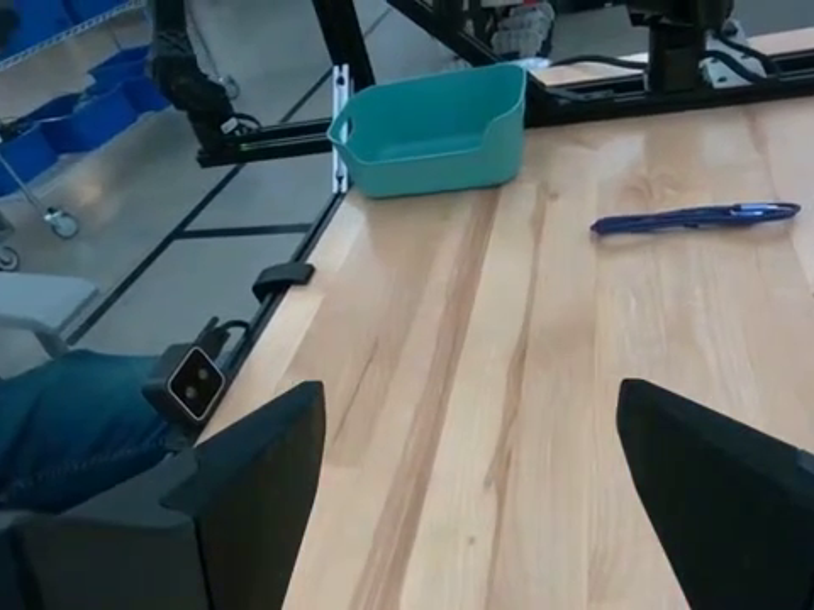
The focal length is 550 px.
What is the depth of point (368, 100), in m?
0.619
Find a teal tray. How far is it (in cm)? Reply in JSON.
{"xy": [431, 131], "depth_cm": 63.7}
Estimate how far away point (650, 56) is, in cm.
57.1
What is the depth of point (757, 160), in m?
0.476
